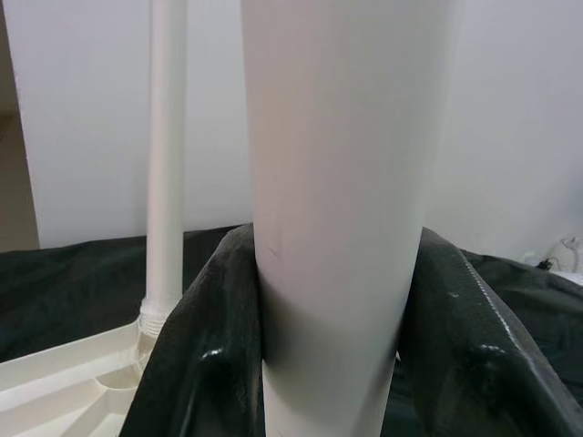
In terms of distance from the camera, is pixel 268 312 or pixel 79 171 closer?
pixel 268 312

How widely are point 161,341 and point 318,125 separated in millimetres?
43

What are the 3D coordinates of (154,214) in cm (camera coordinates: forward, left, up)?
(30.1, 11.5, 0.3)

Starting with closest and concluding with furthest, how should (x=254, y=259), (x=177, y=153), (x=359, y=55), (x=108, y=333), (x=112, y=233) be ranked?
(x=359, y=55) → (x=254, y=259) → (x=177, y=153) → (x=108, y=333) → (x=112, y=233)

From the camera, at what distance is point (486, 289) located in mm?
63

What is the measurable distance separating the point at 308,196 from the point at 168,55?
9.96 inches

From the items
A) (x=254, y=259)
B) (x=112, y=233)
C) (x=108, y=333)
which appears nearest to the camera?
(x=254, y=259)

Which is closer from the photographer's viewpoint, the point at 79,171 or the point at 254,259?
the point at 254,259

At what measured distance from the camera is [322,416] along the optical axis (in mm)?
78

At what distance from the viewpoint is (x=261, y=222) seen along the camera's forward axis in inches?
2.60

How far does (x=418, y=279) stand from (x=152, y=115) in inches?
10.32

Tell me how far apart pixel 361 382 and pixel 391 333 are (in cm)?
1.2

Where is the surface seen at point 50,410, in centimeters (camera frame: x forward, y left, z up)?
(33.2, 22.2, -17.4)

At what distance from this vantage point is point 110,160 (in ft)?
1.621

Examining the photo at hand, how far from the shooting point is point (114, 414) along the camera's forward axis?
333 millimetres

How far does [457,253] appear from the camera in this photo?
7.0 cm

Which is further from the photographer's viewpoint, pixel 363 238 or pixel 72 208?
pixel 72 208

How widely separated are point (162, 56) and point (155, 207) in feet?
0.375

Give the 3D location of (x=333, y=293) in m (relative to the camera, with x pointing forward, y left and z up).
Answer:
(0.064, -0.007, -0.013)

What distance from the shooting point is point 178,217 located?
315 millimetres

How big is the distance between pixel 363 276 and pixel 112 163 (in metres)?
0.513

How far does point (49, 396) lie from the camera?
342mm

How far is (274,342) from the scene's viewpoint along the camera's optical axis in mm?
74
